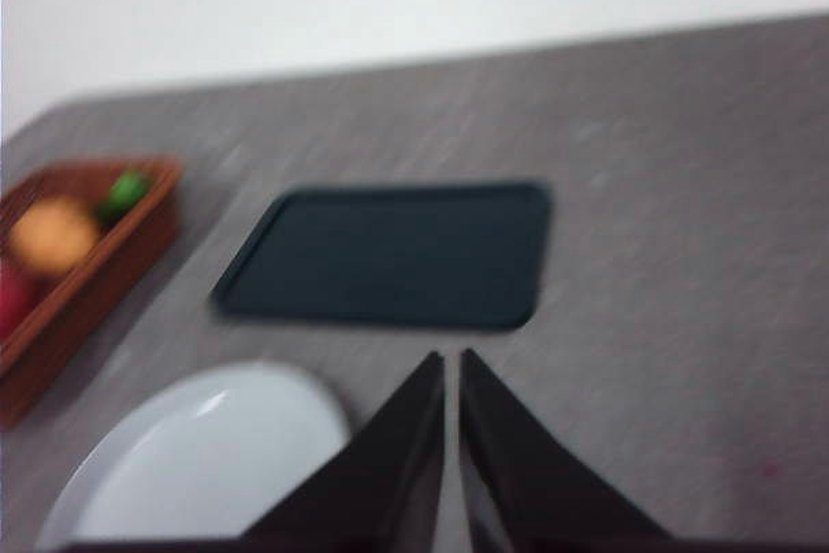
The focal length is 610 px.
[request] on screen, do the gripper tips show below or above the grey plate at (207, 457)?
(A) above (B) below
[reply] A
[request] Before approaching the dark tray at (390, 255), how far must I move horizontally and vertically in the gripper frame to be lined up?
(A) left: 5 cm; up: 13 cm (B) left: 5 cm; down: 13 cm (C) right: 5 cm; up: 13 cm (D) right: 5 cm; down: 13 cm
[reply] B
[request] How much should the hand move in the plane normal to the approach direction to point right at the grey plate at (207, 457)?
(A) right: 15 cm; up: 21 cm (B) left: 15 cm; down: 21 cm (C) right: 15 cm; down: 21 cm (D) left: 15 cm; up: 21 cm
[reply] B
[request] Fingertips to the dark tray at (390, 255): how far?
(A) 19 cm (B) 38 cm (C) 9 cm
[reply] B
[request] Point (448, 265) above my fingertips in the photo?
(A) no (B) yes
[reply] B
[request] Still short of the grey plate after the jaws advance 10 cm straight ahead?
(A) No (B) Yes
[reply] B
